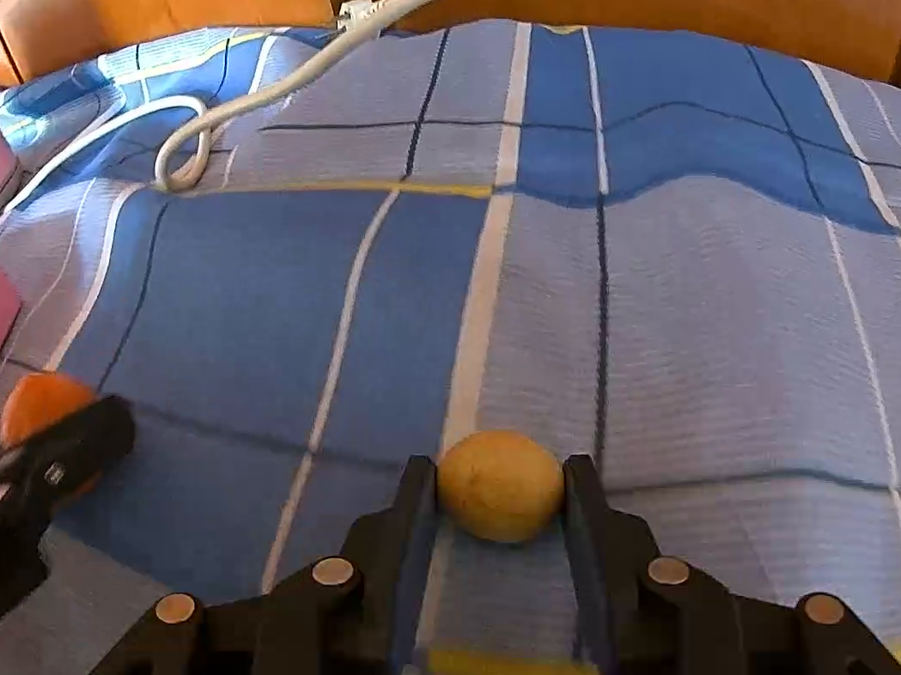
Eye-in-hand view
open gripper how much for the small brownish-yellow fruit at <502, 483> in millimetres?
about 27 millimeters
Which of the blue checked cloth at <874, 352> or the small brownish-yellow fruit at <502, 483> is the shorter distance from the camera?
the small brownish-yellow fruit
